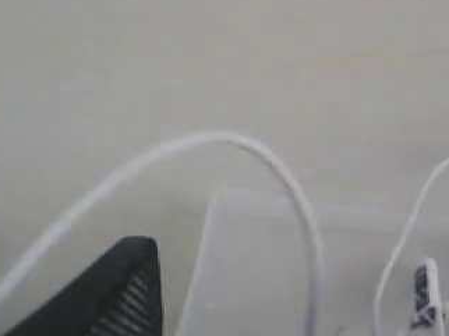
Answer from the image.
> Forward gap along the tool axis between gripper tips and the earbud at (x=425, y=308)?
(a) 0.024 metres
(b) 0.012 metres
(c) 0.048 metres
(c)
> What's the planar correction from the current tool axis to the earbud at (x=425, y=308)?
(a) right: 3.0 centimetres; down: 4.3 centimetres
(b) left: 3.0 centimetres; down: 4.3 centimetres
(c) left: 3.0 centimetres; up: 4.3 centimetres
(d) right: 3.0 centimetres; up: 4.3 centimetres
(a)
